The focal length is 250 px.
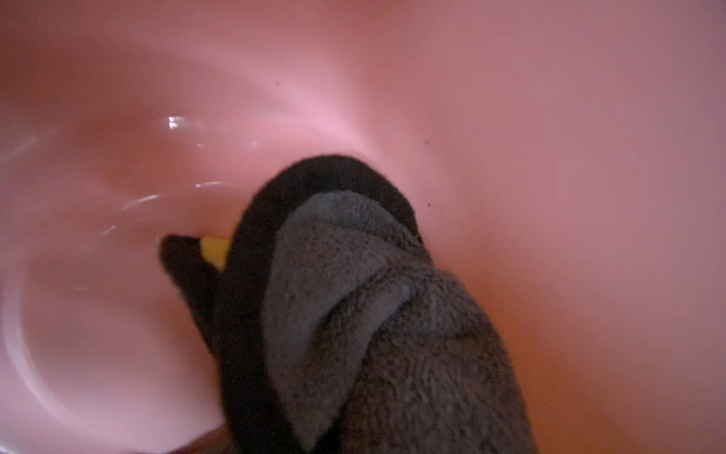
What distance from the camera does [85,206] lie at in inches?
3.73

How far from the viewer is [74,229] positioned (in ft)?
0.30
